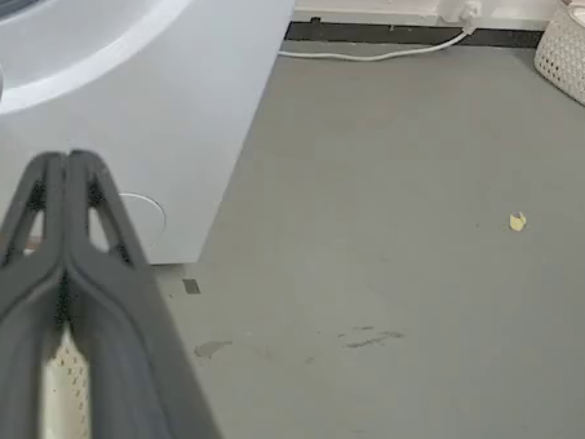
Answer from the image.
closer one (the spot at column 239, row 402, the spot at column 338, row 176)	the spot at column 239, row 402
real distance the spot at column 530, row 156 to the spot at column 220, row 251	613mm
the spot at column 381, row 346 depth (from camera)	796mm
